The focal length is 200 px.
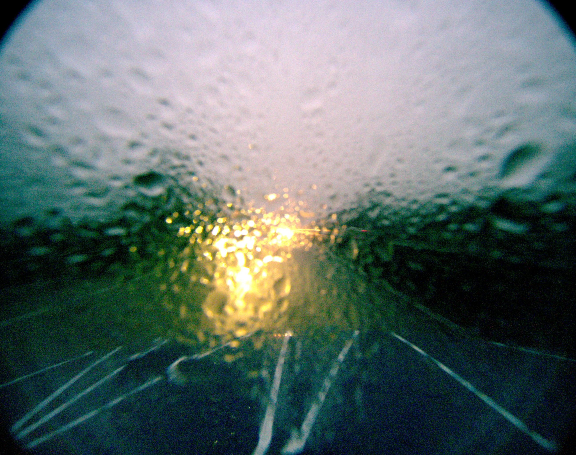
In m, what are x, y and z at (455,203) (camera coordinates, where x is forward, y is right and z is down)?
(25.52, 21.04, -3.29)

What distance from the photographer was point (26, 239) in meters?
9.82

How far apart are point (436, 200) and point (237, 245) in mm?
33261

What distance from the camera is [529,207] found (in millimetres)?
17075

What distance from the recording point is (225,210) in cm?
4102

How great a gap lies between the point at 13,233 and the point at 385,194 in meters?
51.4

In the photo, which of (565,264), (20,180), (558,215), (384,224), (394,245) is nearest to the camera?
(565,264)

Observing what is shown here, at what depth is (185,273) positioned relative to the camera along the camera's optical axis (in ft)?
26.2

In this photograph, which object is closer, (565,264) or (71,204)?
(565,264)

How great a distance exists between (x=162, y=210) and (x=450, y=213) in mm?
33946

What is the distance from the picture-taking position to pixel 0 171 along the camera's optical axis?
1136cm

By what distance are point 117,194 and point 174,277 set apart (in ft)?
66.7

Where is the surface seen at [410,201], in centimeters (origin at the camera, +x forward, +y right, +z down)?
(3448, 2074, -477)

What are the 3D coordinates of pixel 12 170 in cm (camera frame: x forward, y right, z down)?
(1108, -1514, -326)

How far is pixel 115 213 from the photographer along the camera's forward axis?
19334mm

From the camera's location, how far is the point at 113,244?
14.3m

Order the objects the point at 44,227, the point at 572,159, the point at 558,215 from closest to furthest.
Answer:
the point at 44,227, the point at 572,159, the point at 558,215

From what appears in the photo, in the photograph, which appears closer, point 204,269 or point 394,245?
point 394,245

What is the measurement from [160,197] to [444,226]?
33.7 m

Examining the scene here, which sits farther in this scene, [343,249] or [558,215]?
[558,215]

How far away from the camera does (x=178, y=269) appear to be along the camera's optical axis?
8775 mm

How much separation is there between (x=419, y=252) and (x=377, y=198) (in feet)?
146

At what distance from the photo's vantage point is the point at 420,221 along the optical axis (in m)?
31.5
